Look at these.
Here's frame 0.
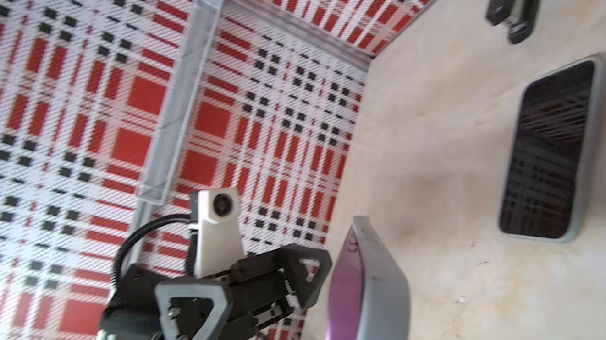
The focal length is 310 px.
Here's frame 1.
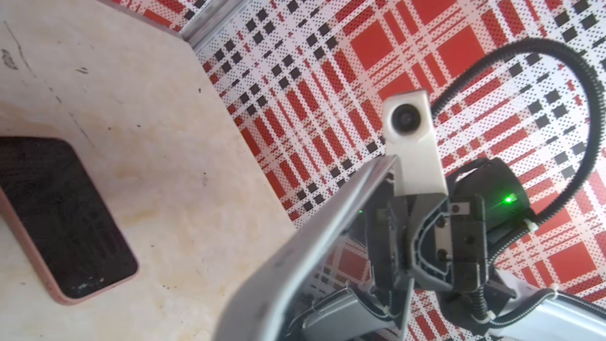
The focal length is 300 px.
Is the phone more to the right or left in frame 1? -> left
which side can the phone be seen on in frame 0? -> right
